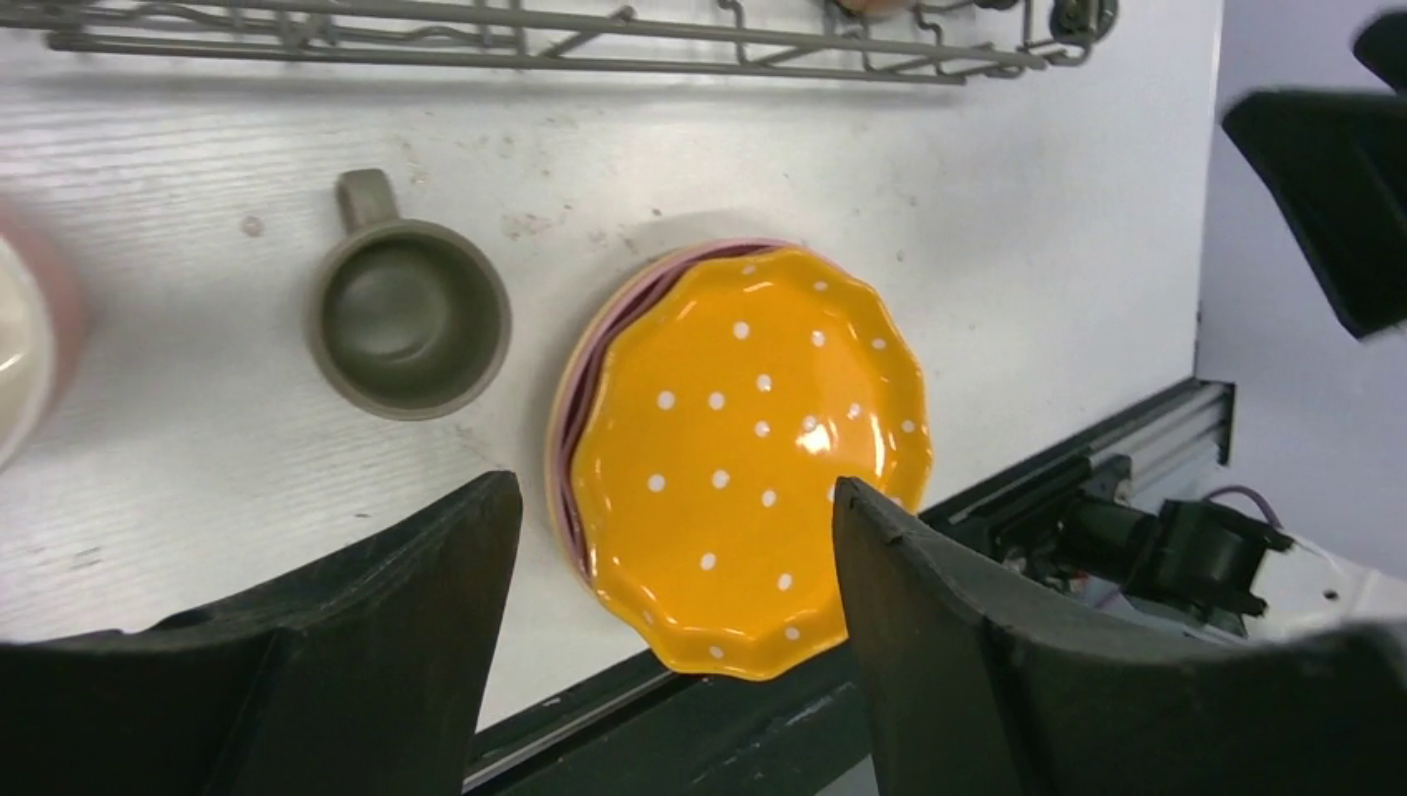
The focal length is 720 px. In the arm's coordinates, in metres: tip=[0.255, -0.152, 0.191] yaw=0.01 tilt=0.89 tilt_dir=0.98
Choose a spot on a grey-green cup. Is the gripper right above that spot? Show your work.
Grey-green cup: at (407, 322)
Where the gripper would land: (478, 398)
Offset right in the picture ≈ -0.013 m
Offset up in the picture ≈ 0.025 m
Picture right, in the arm's axes = (cos(yaw), sin(yaw)) = (cos(0.01), sin(0.01)) = (1.000, 0.010)
Picture up, in the arm's axes = (-sin(yaw), cos(yaw)) = (-0.010, 1.000)
Move = offset right · picture right + offset up · picture up = -0.013 · (1.000, 0.010) + 0.025 · (-0.010, 1.000) = (-0.013, 0.025) m
Target = tip + move = (0.255, -0.152) + (-0.013, 0.025) = (0.242, -0.127) m
Distance to move = √((-0.013)² + 0.025²) = 0.028 m
Lined up (within 0.02 m)? 0.028 ≥ 0.02, so no
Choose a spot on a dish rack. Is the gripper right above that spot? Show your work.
Dish rack: at (1062, 37)
Where the gripper would land: (478, 398)
Offset right in the picture ≈ 0.304 m
Offset up in the picture ≈ 0.167 m
Picture right, in the arm's axes = (cos(yaw), sin(yaw)) = (cos(0.01), sin(0.01)) = (1.000, 0.010)
Picture up, in the arm's axes = (-sin(yaw), cos(yaw)) = (-0.010, 1.000)
Move = offset right · picture right + offset up · picture up = 0.304 · (1.000, 0.010) + 0.167 · (-0.010, 1.000) = (0.302, 0.170) m
Target = tip + move = (0.255, -0.152) + (0.302, 0.170) = (0.557, 0.018) m
Distance to move = √(0.302² + 0.170²) = 0.347 m
Lined up (within 0.02 m)? 0.347 ≥ 0.02, so no
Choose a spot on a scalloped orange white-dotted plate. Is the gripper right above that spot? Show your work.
Scalloped orange white-dotted plate: at (759, 397)
Where the gripper would land: (478, 398)
Offset right in the picture ≈ 0.133 m
Offset up in the picture ≈ -0.012 m
Picture right, in the arm's axes = (cos(yaw), sin(yaw)) = (cos(0.01), sin(0.01)) = (1.000, 0.010)
Picture up, in the arm's axes = (-sin(yaw), cos(yaw)) = (-0.010, 1.000)
Move = offset right · picture right + offset up · picture up = 0.133 · (1.000, 0.010) + (-0.012) · (-0.010, 1.000) = (0.133, -0.011) m
Target = tip + move = (0.255, -0.152) + (0.133, -0.011) = (0.388, -0.163) m
Distance to move = √(0.133² + (-0.011)²) = 0.133 m
Lined up (within 0.02 m)? 0.133 ≥ 0.02, so no
